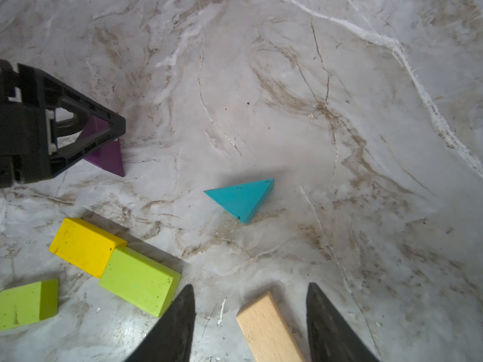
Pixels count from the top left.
The tan brick @ (268, 329): lateral and vertical shift needed to align the TCP?
right by 0.011 metres, down by 0.068 metres

Please say distance from gripper finger tip until the teal wedge @ (244, 198).
roughly 0.072 metres

How far must the end effector move forward until its tips are level with the tan brick @ (268, 329)?
roughly 0.024 metres

